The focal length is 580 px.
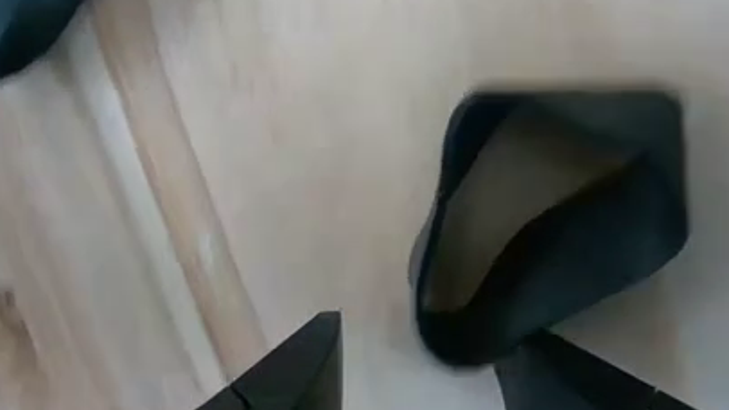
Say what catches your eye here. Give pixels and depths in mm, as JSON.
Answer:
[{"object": "black clip", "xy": [552, 225], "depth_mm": 96}]

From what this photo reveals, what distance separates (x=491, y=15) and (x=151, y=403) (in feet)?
0.345

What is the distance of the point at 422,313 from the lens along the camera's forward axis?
0.327 feet

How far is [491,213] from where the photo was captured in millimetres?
100

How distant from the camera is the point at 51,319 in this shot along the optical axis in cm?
12.8

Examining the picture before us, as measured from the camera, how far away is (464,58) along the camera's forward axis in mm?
100

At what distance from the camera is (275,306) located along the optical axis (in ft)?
0.378

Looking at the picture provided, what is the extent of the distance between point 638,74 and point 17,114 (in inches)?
4.71

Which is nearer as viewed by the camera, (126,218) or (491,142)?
(491,142)

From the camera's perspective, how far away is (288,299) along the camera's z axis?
0.375 feet

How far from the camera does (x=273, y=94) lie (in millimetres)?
109

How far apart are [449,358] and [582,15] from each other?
0.059 meters

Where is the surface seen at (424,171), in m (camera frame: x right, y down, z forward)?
(0.011, -0.006, 0.105)

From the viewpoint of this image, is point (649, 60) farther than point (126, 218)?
No

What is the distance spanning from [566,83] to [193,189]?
0.235 feet

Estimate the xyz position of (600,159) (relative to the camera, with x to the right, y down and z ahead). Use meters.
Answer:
(0.038, -0.007, 0.093)

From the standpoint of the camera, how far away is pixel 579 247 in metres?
0.091
